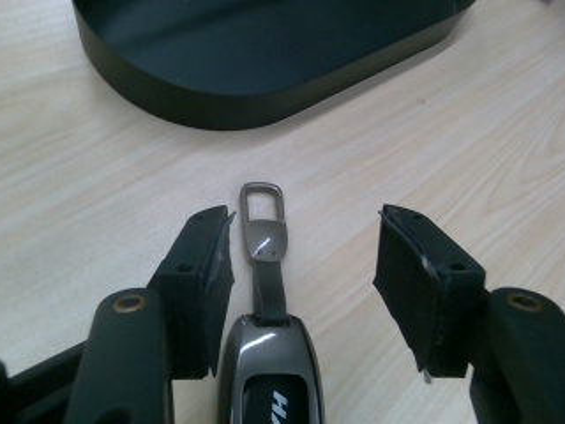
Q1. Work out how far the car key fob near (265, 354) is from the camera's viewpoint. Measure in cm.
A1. 14.7 centimeters

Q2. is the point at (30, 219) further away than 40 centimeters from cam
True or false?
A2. false

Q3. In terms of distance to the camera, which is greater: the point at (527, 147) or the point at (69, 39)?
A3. the point at (527, 147)

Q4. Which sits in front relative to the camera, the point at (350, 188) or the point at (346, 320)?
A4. the point at (346, 320)

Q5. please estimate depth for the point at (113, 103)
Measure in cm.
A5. 19.4 centimeters

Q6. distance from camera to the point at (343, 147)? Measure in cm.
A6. 22.3 centimeters

